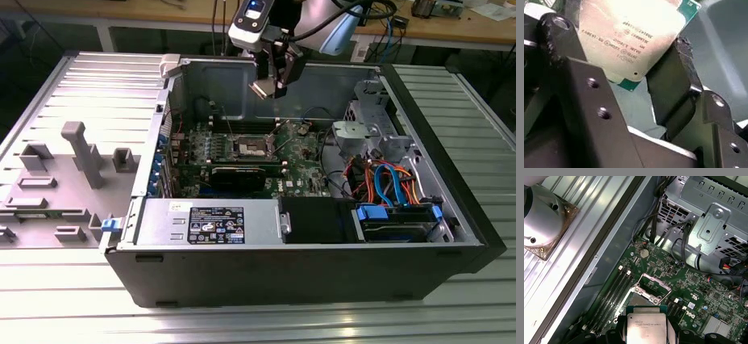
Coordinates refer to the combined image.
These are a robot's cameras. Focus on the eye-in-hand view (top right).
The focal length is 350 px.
From the lens, the cpu at (630,26) is about 0.142 m away.
Between the point at (729,40) and the point at (618,52), the object deeper in the scene is the point at (729,40).
From the viewpoint of this photo, the point at (619,156) is 0.073 m away.
